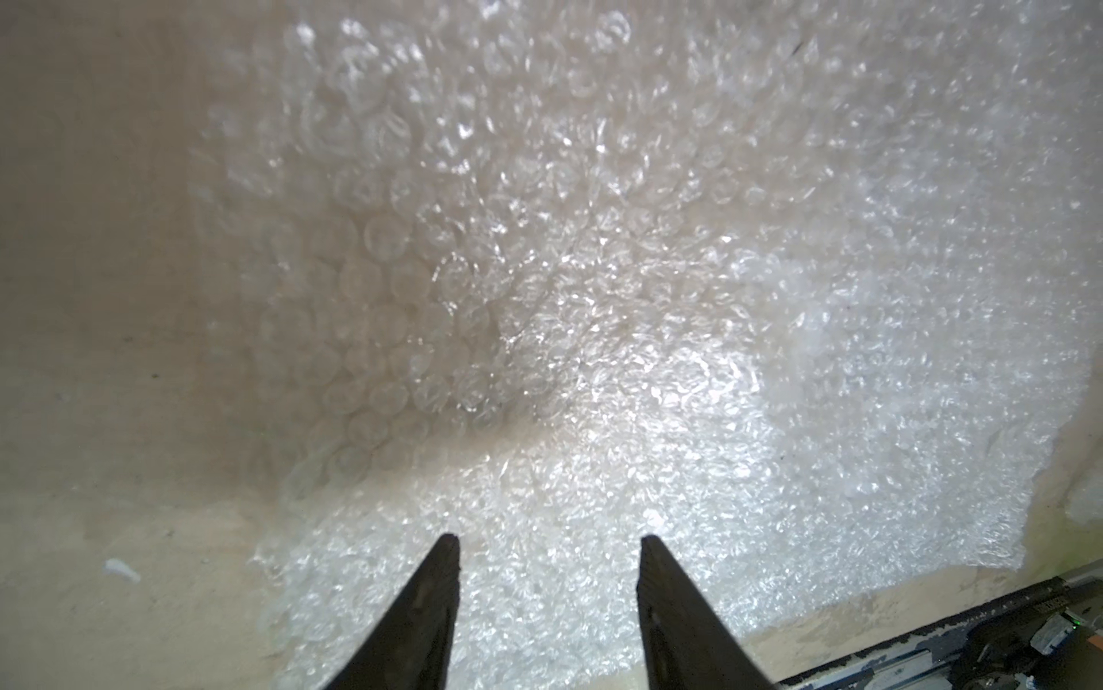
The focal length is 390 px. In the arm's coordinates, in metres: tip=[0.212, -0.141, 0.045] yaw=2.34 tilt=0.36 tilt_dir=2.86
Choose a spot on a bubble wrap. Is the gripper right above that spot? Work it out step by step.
Bubble wrap: at (629, 269)
Spot straight below the gripper: (516, 473)
Offset right in the picture ≈ 0.036 m
Offset up in the picture ≈ 0.061 m
Picture right, in the arm's axes = (cos(yaw), sin(yaw)) = (cos(2.34), sin(2.34)) = (-0.696, 0.718)
Picture up, in the arm's axes = (-sin(yaw), cos(yaw)) = (-0.718, -0.696)
Move = offset right × picture right + offset up × picture up = 0.036 × (-0.696, 0.718) + 0.061 × (-0.718, -0.696) = (-0.069, -0.017) m
Target = tip + move = (0.212, -0.141) + (-0.069, -0.017) = (0.143, -0.158) m
Distance to move = √((-0.069)² + (-0.017)²) = 0.071 m
Lined up (within 0.02 m)? 0.071 ≥ 0.02, so no
